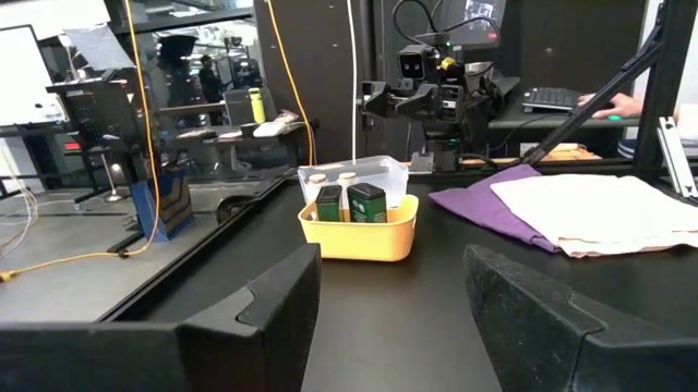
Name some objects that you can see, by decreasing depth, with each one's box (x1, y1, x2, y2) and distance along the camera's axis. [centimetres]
- whiteboard: [0, 26, 57, 126], 341.8 cm
- blue box: [131, 170, 193, 242], 293.4 cm
- yellow bottle: [249, 88, 266, 124], 251.2 cm
- black keyboard: [177, 128, 217, 140], 234.5 cm
- black monitor: [46, 78, 145, 150], 221.9 cm
- black keyboard: [522, 87, 582, 111], 110.9 cm
- clear plastic container: [298, 156, 409, 208], 67.7 cm
- white bottle: [337, 172, 359, 209], 61.6 cm
- white bottle: [306, 174, 327, 204], 60.6 cm
- purple cloth: [429, 164, 557, 253], 59.3 cm
- white cloth: [491, 174, 698, 257], 50.4 cm
- dark green box: [315, 185, 342, 222], 46.6 cm
- dark green box: [347, 183, 387, 223], 45.4 cm
- yellow plastic basket: [298, 195, 419, 261], 43.9 cm

